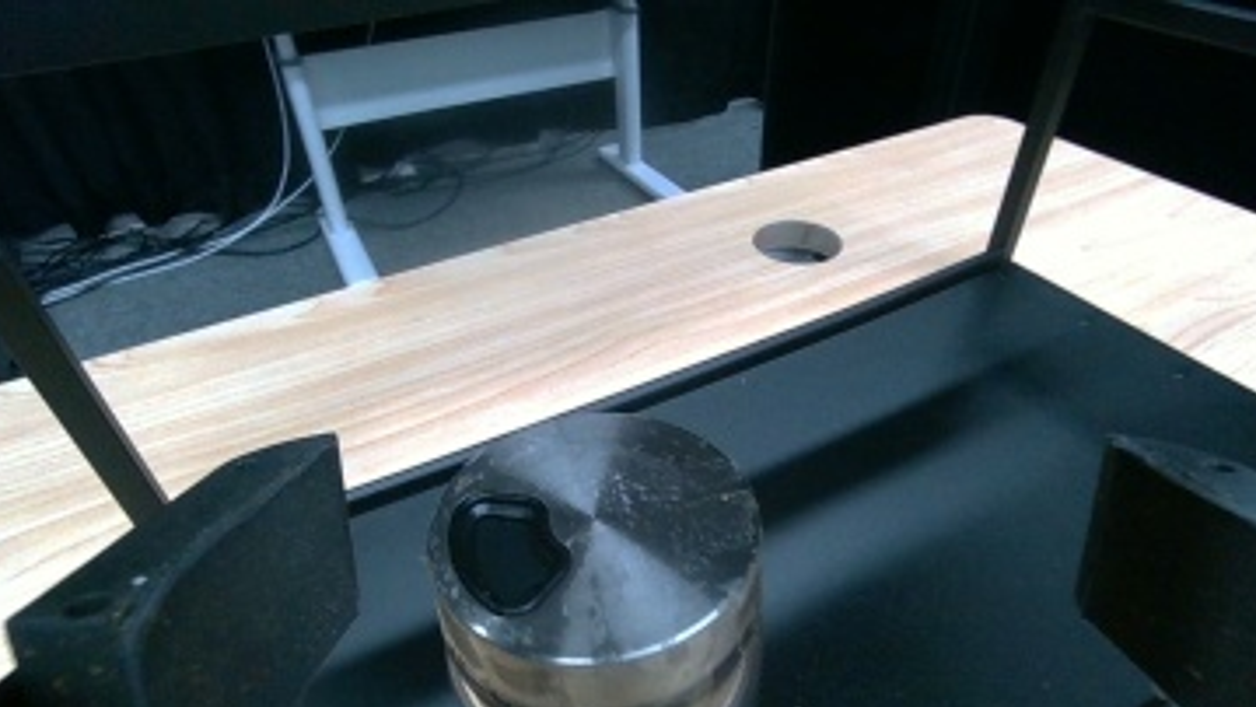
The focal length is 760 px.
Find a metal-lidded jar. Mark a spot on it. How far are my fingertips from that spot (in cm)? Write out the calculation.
Where the fingertips would meet: pixel (700, 472), depth ≈ 11.4 cm
Metal-lidded jar: pixel (593, 558), depth ≈ 11.2 cm
Ahead = object depth - fingertip depth = 11.2 - 11.4 = -0.2 cm
Right of the fingertips ≈ -1.6 cm
Down from the fingertips ≈ 1.3 cm
Total distance = √(ahead² + right² + down²) = √((-0.2)² + (-1.6)² + 1.3²) = 2.1 cm
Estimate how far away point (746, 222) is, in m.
0.420
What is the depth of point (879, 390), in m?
0.296
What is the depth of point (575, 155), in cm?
219.1
